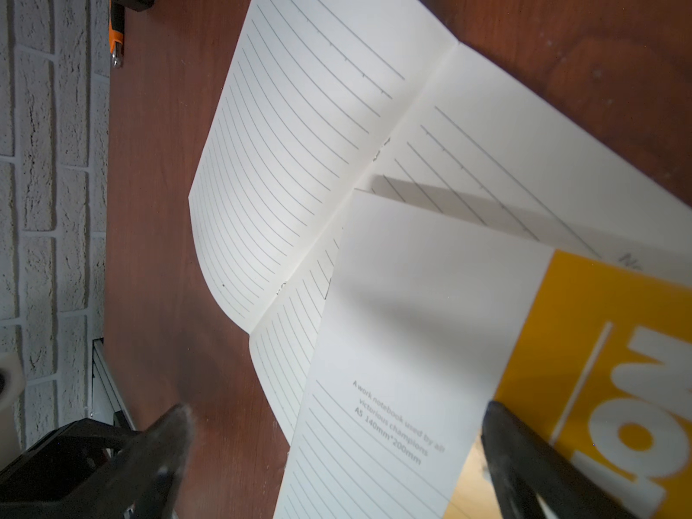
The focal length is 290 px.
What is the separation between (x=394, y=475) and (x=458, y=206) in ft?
0.375

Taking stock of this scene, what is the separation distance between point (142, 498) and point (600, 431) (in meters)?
0.131

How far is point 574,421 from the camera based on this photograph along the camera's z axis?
9.2 cm

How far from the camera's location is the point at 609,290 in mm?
85

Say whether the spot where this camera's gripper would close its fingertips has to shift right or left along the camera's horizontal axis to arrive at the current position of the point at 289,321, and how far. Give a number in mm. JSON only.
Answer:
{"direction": "left", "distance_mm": 33}

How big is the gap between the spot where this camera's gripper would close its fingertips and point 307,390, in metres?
0.075

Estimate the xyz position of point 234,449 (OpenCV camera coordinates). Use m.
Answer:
(-0.088, 0.139, 0.229)

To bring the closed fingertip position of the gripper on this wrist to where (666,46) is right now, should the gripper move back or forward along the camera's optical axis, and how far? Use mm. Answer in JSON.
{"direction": "back", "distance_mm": 19}

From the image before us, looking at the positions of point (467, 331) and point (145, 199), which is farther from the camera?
point (145, 199)

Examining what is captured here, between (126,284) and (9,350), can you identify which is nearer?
(126,284)

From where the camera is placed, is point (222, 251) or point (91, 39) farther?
point (91, 39)

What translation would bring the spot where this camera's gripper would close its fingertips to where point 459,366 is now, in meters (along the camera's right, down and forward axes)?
(0.045, -0.011, 0.018)

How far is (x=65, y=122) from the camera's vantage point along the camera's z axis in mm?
475

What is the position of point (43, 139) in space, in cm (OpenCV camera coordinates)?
(-49.8, -18.3, 46.1)

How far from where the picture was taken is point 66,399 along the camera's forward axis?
1.856 feet

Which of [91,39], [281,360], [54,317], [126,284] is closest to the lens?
[281,360]

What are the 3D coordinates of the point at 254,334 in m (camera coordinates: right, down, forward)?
(-0.064, 0.048, 0.201)

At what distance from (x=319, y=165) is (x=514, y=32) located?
9.0cm

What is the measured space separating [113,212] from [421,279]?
1.732 ft

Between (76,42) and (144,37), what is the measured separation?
25.8 cm

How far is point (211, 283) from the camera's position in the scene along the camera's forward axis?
0.235 metres

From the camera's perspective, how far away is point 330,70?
0.451 feet

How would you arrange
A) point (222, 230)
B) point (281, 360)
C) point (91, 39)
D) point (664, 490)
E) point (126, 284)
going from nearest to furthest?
point (664, 490)
point (281, 360)
point (222, 230)
point (126, 284)
point (91, 39)

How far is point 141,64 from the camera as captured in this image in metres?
0.344

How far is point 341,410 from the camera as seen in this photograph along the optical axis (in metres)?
0.150

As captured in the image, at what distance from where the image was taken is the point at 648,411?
8.1 cm

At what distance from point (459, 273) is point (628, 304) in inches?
1.83
